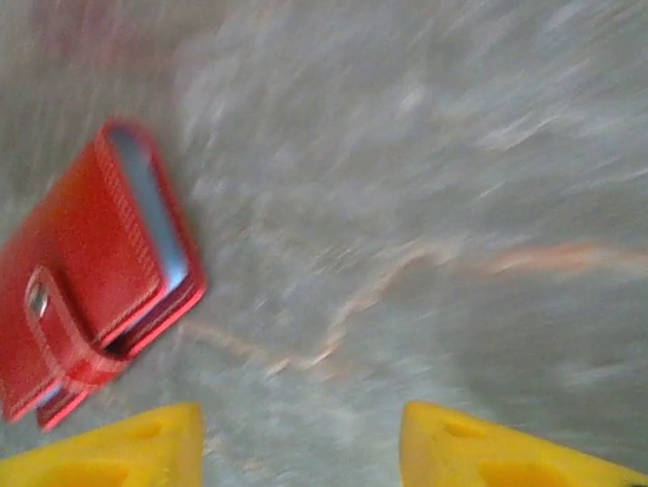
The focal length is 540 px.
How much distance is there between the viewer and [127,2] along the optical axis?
0.221 m

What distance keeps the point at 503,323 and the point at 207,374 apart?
94 mm

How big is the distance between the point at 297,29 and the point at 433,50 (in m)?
0.048

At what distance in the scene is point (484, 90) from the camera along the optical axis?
0.134m

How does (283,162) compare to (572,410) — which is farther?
(283,162)

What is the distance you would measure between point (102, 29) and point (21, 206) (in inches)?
3.61

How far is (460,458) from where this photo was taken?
7.2 centimetres

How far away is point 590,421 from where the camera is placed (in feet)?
0.376

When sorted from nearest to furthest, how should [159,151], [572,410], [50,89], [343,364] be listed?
[572,410] < [343,364] < [159,151] < [50,89]

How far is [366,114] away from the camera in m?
0.152

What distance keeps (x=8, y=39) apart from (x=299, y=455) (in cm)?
26.4

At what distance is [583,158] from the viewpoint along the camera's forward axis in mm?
120

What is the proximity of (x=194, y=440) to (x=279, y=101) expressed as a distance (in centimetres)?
11.3

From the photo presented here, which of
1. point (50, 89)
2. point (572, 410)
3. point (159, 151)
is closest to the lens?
point (572, 410)

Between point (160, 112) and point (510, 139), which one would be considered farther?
point (160, 112)

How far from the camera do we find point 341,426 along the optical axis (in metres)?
0.145

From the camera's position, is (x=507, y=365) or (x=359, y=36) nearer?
(x=507, y=365)

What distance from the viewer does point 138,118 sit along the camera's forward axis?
0.680 ft

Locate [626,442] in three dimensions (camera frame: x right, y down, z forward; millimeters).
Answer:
(60, 40, 111)

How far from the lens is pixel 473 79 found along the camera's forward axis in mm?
136

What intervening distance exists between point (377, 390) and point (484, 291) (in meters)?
0.038

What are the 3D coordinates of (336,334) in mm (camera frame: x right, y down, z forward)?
(3, 25, 149)

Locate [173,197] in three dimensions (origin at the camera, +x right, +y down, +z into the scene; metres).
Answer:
(-0.053, -0.016, 0.189)
